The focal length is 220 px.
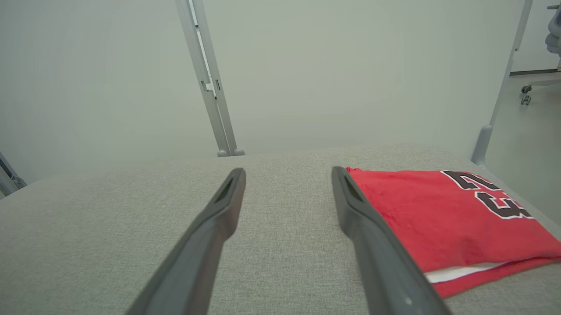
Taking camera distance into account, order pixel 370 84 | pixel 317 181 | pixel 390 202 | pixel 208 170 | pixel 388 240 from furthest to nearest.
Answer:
pixel 370 84, pixel 208 170, pixel 317 181, pixel 390 202, pixel 388 240

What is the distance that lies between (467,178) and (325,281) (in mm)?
244

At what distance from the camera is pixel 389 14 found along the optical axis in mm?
629

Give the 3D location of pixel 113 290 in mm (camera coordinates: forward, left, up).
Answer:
(232, 186, -150)

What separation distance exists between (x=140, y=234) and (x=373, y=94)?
0.751 m

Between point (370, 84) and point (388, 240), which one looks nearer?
point (388, 240)

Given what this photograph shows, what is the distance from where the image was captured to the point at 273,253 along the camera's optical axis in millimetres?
251

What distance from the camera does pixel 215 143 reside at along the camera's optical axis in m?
0.854

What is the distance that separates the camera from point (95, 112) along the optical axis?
0.808 metres

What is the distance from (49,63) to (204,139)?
602 millimetres

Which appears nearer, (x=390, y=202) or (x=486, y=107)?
(x=390, y=202)

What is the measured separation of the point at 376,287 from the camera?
0.199 ft

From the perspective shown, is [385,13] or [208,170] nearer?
[208,170]

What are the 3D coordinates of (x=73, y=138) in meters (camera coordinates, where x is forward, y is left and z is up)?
(0.857, 0.848, 0.074)

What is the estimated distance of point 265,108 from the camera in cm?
77.7

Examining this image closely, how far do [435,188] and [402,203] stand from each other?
0.058 m

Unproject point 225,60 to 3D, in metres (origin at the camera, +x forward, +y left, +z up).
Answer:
(0.708, 0.178, 0.317)

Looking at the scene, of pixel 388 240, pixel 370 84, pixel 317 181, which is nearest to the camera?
pixel 388 240

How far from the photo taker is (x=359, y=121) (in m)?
0.785

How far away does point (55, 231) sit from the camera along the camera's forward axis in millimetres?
327

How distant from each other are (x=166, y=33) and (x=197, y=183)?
0.564m

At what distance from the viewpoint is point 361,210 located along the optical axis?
0.080 metres

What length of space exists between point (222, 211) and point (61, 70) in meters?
1.058
